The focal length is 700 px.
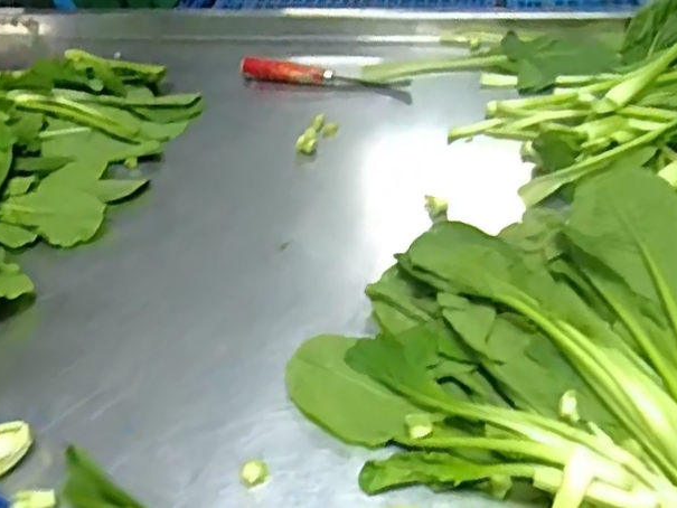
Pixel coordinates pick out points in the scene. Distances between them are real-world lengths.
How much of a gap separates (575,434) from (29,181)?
26.71 inches

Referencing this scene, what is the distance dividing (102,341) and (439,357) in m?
0.32

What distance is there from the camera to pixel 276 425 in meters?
0.60

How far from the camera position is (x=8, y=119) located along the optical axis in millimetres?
851

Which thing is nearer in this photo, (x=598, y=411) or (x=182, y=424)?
(x=598, y=411)

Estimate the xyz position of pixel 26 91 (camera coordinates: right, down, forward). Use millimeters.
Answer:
(-399, -208, 886)

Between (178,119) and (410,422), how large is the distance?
54.0cm

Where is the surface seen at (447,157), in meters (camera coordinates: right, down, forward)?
(0.126, -0.112, 0.807)

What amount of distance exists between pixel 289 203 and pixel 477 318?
27.8 cm

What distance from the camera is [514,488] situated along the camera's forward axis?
0.52 metres

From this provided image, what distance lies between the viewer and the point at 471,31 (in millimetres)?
967

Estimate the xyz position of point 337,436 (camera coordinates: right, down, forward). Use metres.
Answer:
(-0.001, 0.153, 0.581)

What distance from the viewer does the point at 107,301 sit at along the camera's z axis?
0.69 metres

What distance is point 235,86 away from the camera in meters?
0.94

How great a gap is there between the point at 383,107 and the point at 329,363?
0.39 metres

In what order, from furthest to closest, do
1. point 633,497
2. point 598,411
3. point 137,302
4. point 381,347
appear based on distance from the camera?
point 137,302
point 381,347
point 598,411
point 633,497

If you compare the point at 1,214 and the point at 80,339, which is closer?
the point at 80,339

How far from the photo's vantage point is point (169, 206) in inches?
30.46

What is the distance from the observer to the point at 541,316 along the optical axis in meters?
0.55

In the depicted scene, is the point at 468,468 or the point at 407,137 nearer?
the point at 468,468

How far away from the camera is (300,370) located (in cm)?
63.2

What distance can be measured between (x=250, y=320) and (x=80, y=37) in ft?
2.27

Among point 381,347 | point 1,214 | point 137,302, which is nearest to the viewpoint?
point 381,347
